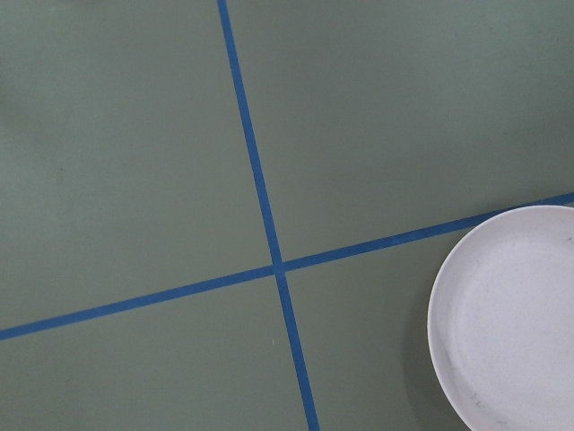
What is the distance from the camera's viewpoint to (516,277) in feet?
1.307

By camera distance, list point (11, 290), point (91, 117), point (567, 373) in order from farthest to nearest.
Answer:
point (91, 117)
point (11, 290)
point (567, 373)

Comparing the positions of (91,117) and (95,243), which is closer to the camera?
(95,243)

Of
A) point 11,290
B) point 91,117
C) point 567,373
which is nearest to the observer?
point 567,373

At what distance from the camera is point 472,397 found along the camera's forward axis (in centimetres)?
37.1

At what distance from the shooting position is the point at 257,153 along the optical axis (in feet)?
1.452

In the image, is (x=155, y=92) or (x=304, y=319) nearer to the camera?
(x=304, y=319)

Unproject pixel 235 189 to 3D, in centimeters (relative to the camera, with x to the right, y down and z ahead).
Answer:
(-5.4, -2.9, 43.6)

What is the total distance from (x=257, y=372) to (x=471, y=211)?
0.264 m

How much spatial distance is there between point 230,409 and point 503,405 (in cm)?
24.9

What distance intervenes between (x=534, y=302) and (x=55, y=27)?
0.598 metres

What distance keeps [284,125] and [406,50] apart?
15.7 centimetres

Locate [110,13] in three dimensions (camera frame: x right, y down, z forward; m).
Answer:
(-0.206, -0.238, 0.486)

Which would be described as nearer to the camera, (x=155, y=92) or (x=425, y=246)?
(x=425, y=246)

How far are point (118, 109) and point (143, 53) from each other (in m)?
0.071

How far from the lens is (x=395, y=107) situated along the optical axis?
1.452 feet

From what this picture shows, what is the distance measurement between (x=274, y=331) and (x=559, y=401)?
263 millimetres

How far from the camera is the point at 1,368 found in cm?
41.5

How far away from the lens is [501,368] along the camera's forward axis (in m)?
0.381

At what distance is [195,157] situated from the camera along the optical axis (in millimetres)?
446

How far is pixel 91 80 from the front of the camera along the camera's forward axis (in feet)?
1.547

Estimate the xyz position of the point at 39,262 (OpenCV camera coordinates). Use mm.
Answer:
(-258, 47, 434)

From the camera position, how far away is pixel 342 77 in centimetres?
45.3
